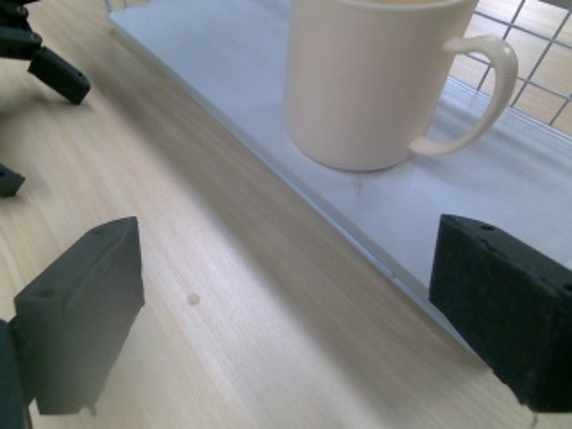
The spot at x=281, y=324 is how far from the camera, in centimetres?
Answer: 17.9 cm
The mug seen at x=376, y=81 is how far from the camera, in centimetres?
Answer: 17.3 cm
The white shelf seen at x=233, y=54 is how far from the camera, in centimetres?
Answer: 30.1 cm
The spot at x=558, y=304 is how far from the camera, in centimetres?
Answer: 6.9 cm
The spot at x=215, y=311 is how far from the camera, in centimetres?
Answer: 18.2 cm
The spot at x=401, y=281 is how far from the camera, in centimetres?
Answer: 18.9 cm
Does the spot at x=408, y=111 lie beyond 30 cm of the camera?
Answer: no
